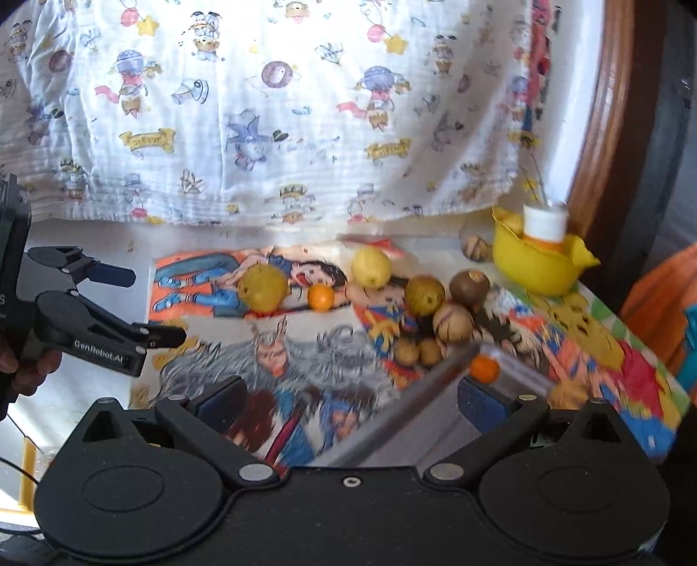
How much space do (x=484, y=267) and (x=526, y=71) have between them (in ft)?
1.256

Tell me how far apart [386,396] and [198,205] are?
31.1 centimetres

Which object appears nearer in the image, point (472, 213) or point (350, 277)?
point (350, 277)

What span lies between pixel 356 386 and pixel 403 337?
0.099m

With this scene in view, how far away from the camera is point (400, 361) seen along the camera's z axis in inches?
13.00

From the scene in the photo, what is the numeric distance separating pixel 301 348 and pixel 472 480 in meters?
0.288

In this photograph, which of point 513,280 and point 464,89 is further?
point 513,280

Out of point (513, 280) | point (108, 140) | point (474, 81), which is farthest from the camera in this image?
point (513, 280)

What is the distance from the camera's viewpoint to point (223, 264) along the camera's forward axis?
0.428m

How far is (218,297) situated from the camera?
371mm

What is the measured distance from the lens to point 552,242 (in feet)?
1.529

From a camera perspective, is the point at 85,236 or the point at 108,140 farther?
the point at 85,236

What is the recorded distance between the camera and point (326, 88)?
1.056ft

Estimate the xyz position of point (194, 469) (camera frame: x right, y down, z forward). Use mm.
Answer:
(-31, 33, 52)

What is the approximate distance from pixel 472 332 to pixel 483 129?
34.0cm

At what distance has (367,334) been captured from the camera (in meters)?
0.363

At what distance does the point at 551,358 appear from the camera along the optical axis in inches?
14.32

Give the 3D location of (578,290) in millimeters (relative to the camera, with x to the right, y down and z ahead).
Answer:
(458, -21, 543)

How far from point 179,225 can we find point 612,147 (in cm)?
78.3

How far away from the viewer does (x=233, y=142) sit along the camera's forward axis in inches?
12.87

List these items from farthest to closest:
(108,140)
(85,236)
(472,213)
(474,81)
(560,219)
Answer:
(472,213), (560,219), (474,81), (85,236), (108,140)

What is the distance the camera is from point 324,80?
315mm

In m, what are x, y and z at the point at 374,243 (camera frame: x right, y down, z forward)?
(0.038, -0.095, 0.536)
